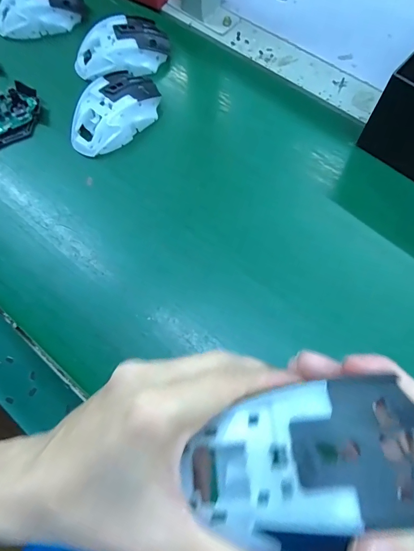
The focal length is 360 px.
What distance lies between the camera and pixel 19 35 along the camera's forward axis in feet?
1.494

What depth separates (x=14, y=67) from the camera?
43.6 centimetres

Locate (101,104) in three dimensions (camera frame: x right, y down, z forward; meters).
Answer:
(-0.112, -0.182, 0.379)

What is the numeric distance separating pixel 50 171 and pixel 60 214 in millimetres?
61

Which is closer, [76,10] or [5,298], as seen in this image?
[5,298]

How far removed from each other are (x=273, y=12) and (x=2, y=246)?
44.5 centimetres

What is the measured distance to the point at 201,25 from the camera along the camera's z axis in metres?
0.456

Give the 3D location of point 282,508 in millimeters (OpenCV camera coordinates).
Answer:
(29, 88, 134)

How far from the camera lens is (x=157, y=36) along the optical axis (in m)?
0.428

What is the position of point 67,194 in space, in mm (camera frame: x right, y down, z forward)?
(-150, -87, 380)

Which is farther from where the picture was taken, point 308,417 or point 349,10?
point 349,10

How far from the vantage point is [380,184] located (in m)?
0.388

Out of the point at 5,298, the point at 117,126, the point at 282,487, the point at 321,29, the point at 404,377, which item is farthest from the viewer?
the point at 321,29

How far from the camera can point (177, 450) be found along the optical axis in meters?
0.147

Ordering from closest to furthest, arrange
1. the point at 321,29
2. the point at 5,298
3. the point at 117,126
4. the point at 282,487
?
the point at 282,487, the point at 5,298, the point at 117,126, the point at 321,29

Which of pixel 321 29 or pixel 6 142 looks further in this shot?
pixel 321 29

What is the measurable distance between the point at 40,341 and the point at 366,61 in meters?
0.487

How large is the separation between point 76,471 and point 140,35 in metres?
0.452

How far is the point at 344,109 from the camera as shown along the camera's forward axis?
402mm

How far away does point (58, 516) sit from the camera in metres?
0.144

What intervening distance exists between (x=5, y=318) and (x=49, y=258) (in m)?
0.070

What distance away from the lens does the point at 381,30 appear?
44.4 centimetres

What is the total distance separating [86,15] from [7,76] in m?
0.135
